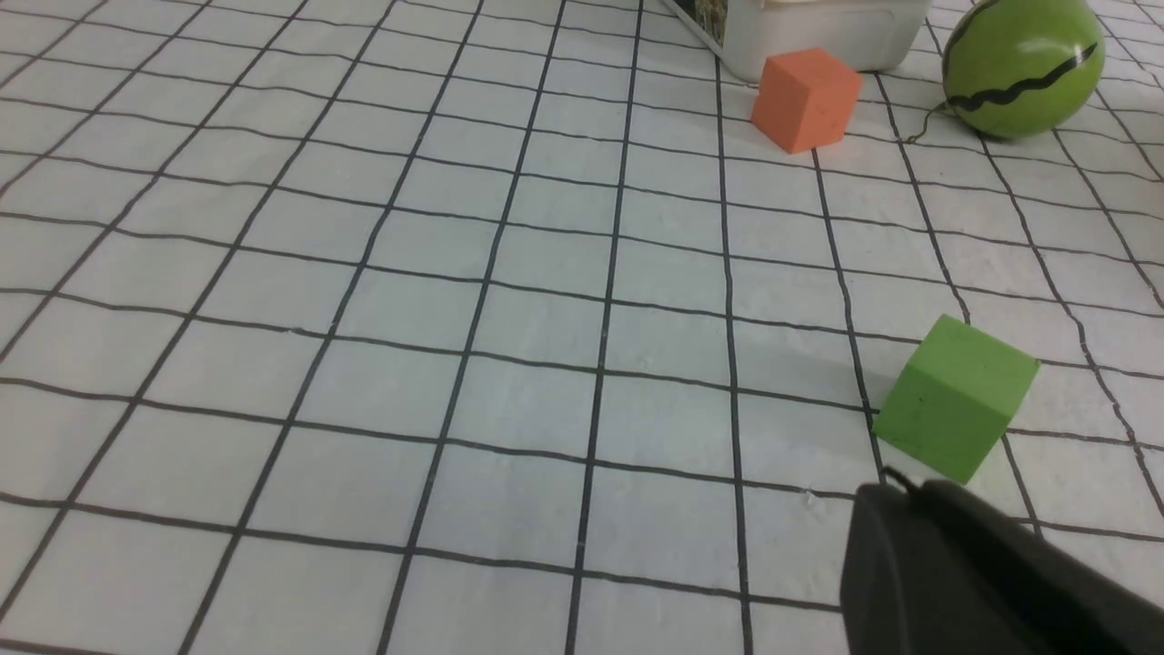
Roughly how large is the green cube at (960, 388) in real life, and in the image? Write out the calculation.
Actual size: about 4.6 cm
Edges: (919, 460), (990, 337)
Size in the image = sqrt((990 - 919)^2 + (460 - 337)^2) = 142 px
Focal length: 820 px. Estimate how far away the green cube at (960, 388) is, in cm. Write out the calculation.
Distance = focal length * actual size / size in the image = 820 * 4.6 / 142 = 26.6 cm
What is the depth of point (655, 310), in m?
0.312
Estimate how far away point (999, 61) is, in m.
0.405
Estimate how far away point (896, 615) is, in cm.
9.0
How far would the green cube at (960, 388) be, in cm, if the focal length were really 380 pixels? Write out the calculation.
Distance = focal length * actual size / size in the image = 380 * 4.6 / 142 = 12.3 cm
